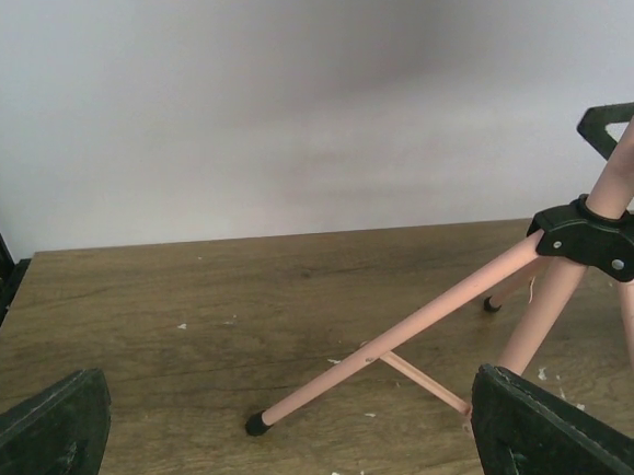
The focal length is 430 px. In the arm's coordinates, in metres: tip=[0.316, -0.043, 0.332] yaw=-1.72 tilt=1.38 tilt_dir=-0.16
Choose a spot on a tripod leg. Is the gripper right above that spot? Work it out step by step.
Tripod leg: pixel (520, 254)
Spot straight below the gripper: below the picture
Gap right in the picture ≈ 0.143 m
Gap up in the picture ≈ 0.146 m
Picture right, in the arm's axes = (cos(yaw), sin(yaw)) = (cos(-1.72), sin(-1.72)) = (-0.149, -0.989)
Picture up, in the arm's axes = (-sin(yaw), cos(yaw)) = (0.989, -0.149)
Move = gap right × picture right + gap up × picture up = 0.143 × (-0.149, -0.989) + 0.146 × (0.989, -0.149) = (0.123, -0.163) m
Goal = tip + move = (0.316, -0.043) + (0.123, -0.163) = (0.439, -0.206) m
Distance to move = √(0.123² + (-0.163)²) = 0.204 m
Lined up (within 0.02 m)? 0.204 ≥ 0.02, so no
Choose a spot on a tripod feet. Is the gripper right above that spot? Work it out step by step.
Tripod feet: pixel (255, 427)
Spot straight below the gripper: below the picture
Gap right in the picture ≈ -0.023 m
Gap up in the picture ≈ 0.163 m
Picture right, in the arm's axes = (cos(yaw), sin(yaw)) = (cos(-1.72), sin(-1.72)) = (-0.149, -0.989)
Picture up, in the arm's axes = (-sin(yaw), cos(yaw)) = (0.989, -0.149)
Move = gap right × picture right + gap up × picture up = -0.023 × (-0.149, -0.989) + 0.163 × (0.989, -0.149) = (0.165, -0.002) m
Goal = tip + move = (0.316, -0.043) + (0.165, -0.002) = (0.481, -0.045) m
Distance to move = √(0.165² + (-0.002)²) = 0.165 m
Lined up (within 0.02 m)? 0.165 ≥ 0.02, so no
